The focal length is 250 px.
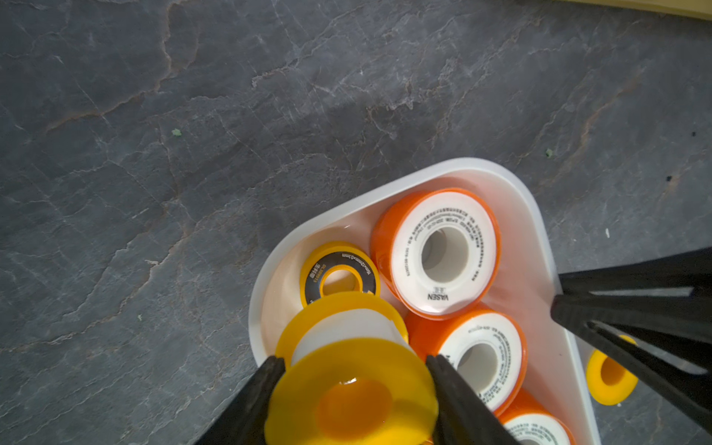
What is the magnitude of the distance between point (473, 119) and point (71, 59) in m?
0.266

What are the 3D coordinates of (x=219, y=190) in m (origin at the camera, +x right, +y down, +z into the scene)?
(-0.090, -0.022, 0.167)

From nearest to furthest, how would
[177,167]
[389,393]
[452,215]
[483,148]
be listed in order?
[389,393] → [452,215] → [177,167] → [483,148]

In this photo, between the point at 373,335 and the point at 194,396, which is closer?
the point at 373,335

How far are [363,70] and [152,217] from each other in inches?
6.70

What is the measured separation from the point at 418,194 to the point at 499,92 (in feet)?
0.439

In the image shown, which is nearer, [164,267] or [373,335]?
[373,335]

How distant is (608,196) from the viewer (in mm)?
226

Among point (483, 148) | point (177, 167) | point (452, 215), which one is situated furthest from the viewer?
point (483, 148)

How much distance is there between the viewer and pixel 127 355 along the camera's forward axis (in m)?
0.164

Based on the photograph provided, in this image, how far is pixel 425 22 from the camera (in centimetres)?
18.3

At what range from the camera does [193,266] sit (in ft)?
0.549

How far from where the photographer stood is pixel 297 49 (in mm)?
169

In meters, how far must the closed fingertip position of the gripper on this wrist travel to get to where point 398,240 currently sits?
0.062

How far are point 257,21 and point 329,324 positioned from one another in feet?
0.600

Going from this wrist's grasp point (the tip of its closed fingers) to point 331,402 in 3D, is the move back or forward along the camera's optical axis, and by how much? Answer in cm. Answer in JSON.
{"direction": "back", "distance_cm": 1.7}

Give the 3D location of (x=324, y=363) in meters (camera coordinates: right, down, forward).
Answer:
(-0.009, 0.039, 0.075)

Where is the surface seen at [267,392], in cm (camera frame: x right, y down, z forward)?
(-2.6, 4.7, 7.5)

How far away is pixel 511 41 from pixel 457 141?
3.40 inches

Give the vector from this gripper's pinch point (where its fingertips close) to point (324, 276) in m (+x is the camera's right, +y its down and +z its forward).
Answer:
(-0.019, -0.019, 0.067)

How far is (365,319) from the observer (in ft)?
0.295

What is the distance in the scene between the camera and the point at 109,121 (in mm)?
152

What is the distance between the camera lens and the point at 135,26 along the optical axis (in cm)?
15.1

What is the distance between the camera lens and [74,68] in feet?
0.482

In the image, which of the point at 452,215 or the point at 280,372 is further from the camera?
the point at 452,215

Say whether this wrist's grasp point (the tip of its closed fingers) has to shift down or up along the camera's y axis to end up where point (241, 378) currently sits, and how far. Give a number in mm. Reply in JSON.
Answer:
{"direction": "down", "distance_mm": 53}

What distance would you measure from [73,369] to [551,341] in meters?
0.303
